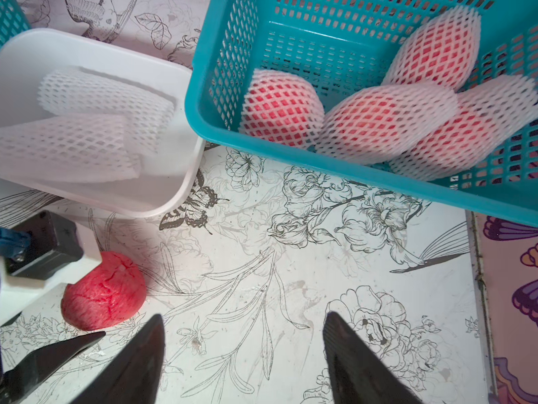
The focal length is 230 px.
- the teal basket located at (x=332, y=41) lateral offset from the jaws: right 0.12 meters
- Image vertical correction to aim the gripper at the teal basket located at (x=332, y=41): up
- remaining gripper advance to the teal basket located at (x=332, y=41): 0.33 meters
